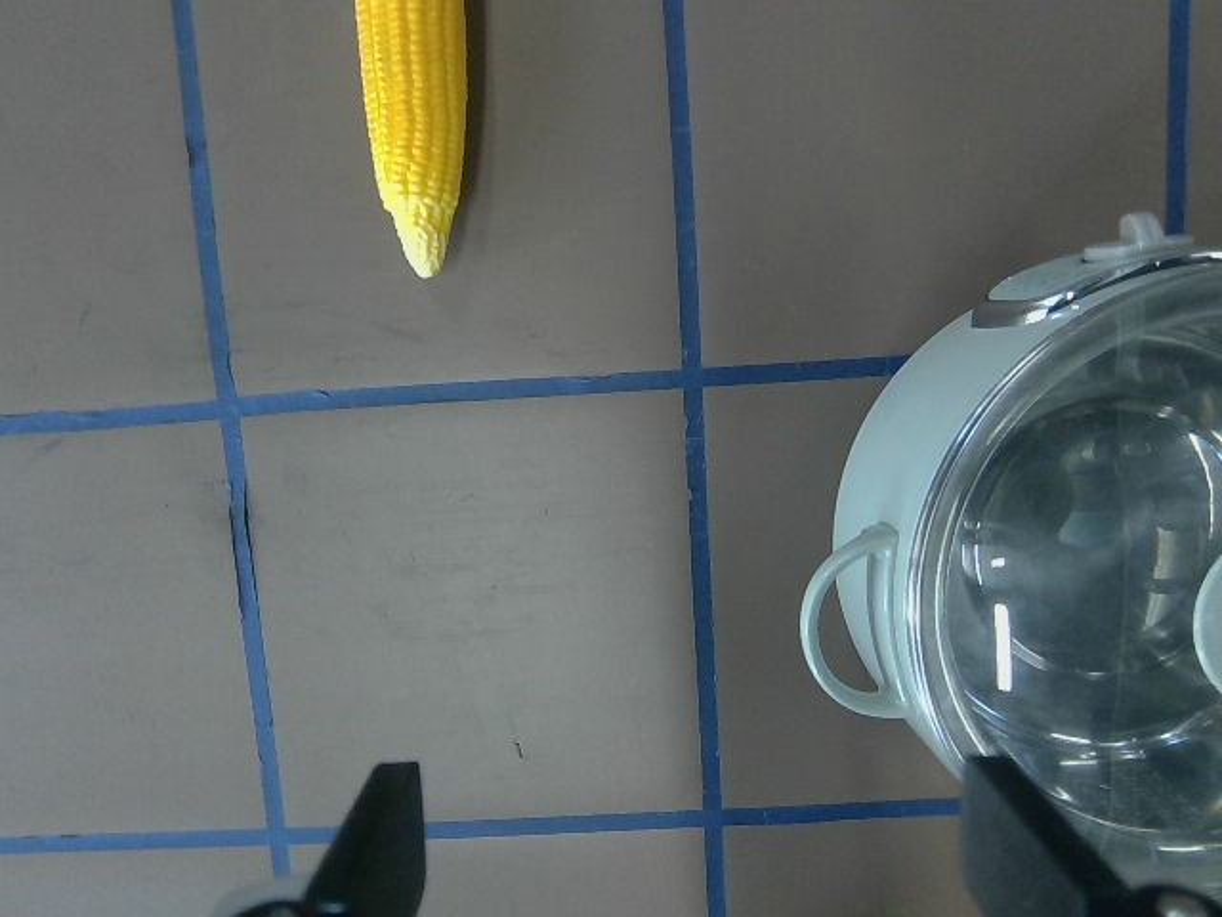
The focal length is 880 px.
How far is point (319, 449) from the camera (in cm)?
45.4
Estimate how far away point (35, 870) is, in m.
0.49
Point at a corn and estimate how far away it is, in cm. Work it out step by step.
Pixel: (419, 117)
Opposite edges: (369, 140), (466, 135)
Size in the image = sqrt((466 - 369)^2 + (140 - 135)^2) = 97 px
Real size ≈ 4.4 cm
Distance = focal length * real size / size in the image = 880 * 4.4 / 97 = 39.9 cm
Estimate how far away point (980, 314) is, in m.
0.35
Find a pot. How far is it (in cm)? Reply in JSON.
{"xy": [883, 553], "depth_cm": 33.4}
